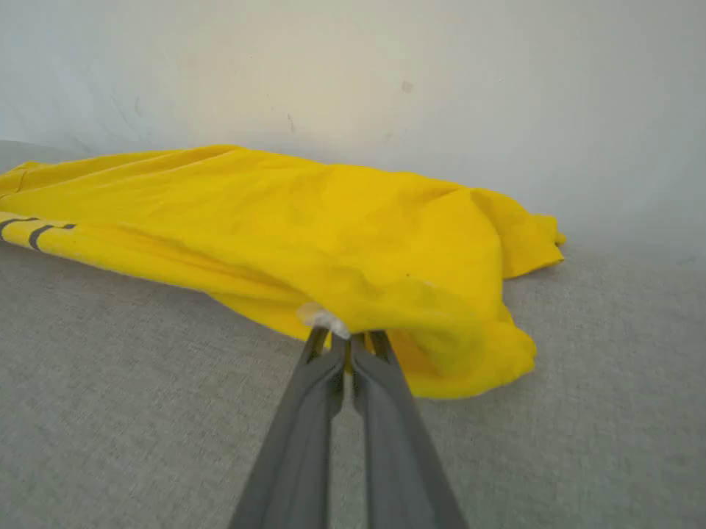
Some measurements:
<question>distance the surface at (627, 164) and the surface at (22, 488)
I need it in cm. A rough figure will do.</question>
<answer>~43 centimetres</answer>
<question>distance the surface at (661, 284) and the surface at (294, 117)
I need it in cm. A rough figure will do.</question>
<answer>~34 centimetres</answer>
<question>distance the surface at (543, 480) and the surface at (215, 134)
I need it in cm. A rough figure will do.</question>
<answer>~45 centimetres</answer>
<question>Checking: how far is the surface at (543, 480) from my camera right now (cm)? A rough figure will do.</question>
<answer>~15 centimetres</answer>
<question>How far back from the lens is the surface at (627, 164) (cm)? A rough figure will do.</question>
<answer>~29 centimetres</answer>
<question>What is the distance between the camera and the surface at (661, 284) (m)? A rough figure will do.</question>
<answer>~0.23 metres</answer>
